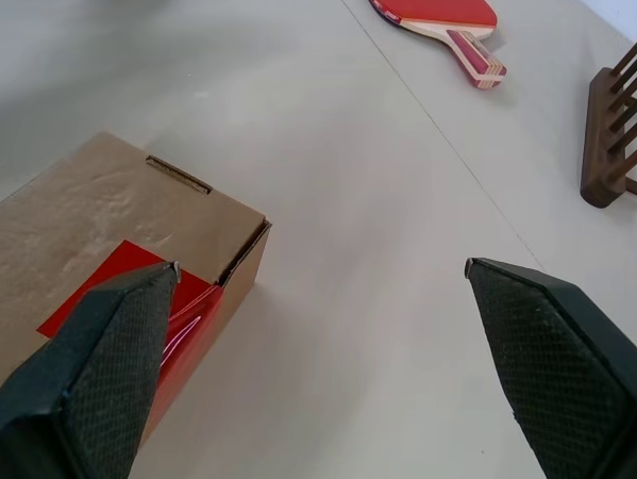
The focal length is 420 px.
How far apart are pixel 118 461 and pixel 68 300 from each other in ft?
0.27

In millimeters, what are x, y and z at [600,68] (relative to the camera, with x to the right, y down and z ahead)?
(316, -192, 476)

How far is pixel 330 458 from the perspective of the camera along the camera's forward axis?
0.595 feet

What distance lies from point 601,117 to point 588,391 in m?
0.42

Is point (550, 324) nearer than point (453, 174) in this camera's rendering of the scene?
Yes

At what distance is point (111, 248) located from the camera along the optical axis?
0.15 m

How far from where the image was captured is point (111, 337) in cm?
6.6

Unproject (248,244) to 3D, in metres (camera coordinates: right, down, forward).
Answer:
(-0.027, 0.002, 0.161)

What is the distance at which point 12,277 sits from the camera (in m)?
0.13

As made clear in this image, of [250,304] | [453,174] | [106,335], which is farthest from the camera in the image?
[453,174]

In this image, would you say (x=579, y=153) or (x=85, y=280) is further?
(x=579, y=153)

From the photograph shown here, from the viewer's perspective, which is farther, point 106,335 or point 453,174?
point 453,174

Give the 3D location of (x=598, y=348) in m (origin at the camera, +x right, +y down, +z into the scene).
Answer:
(0.042, 0.016, 0.063)

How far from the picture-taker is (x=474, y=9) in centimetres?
46.6

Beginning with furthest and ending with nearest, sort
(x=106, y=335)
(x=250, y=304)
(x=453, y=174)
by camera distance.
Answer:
(x=453, y=174)
(x=250, y=304)
(x=106, y=335)

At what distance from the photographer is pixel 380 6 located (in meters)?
0.43

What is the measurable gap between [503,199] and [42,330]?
0.30m

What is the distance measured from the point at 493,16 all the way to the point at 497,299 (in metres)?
0.48

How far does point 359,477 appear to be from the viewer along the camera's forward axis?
0.18 m

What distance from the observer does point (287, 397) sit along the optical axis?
19.2cm

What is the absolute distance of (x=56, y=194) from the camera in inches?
6.09

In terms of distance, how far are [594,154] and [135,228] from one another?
36.6 cm

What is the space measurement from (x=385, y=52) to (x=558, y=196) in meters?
0.20
